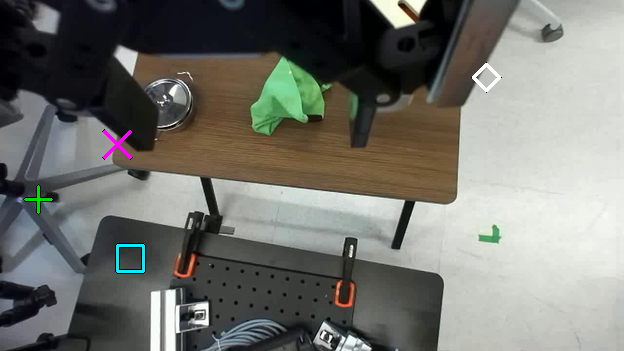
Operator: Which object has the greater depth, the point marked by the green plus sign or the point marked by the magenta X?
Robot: The point marked by the green plus sign is the more distant one.
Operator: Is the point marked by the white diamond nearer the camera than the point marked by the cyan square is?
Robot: no
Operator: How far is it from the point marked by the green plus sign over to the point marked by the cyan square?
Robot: Somewhere around 83.1 cm.
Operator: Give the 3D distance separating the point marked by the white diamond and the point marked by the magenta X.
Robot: About 139.5 cm, straight-line.
